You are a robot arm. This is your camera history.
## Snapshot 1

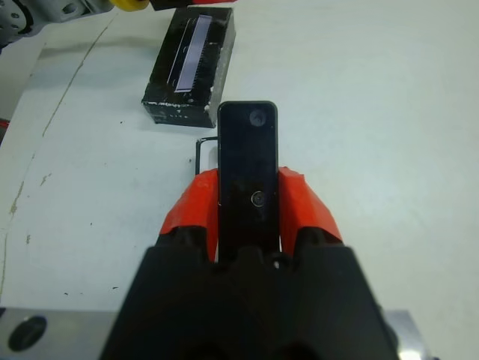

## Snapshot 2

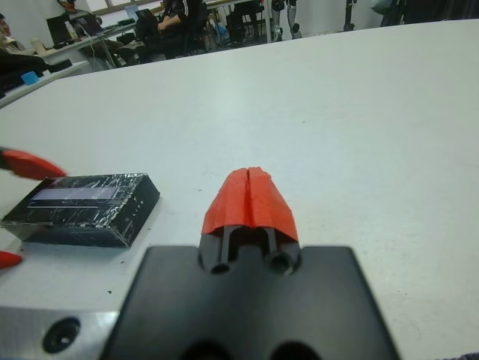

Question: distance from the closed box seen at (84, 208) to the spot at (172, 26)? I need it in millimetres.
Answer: 2521

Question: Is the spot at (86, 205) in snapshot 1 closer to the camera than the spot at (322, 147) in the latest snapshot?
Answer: yes

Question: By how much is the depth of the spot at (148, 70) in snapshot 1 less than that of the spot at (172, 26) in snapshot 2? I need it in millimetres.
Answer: 1838

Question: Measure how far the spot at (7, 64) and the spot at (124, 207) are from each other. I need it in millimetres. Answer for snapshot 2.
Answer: 1148

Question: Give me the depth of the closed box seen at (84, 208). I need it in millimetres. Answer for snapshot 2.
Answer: 158

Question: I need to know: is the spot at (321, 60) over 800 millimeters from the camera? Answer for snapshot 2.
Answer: no

